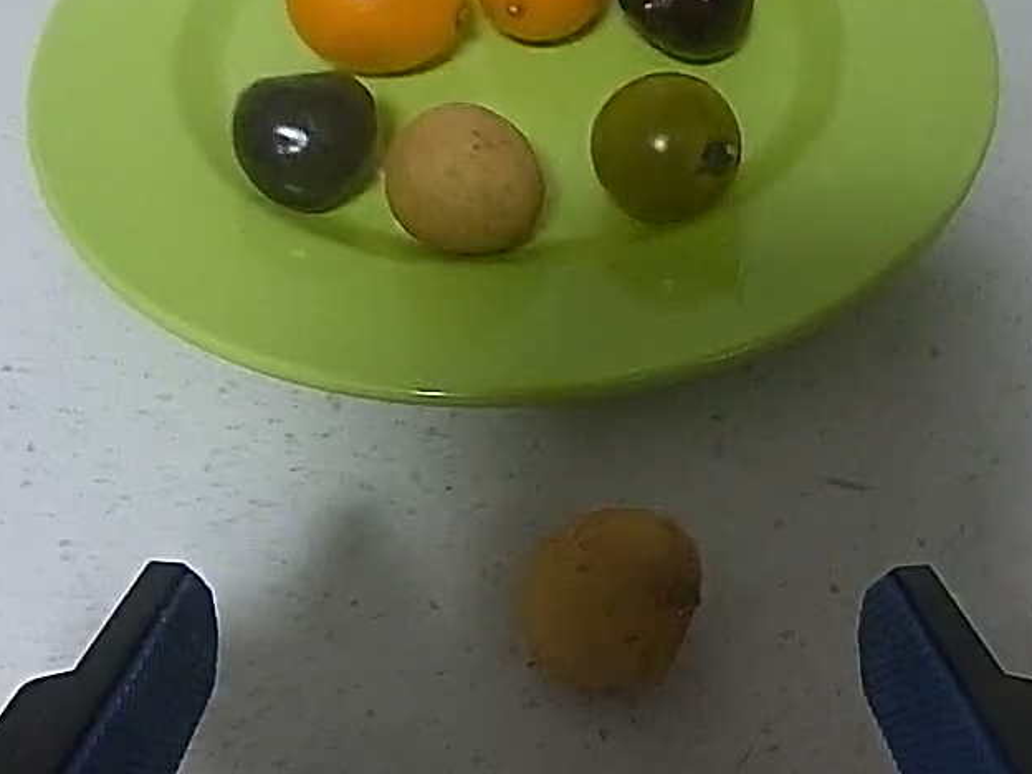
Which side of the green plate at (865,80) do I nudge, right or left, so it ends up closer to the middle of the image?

right

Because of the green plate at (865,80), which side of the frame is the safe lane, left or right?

left

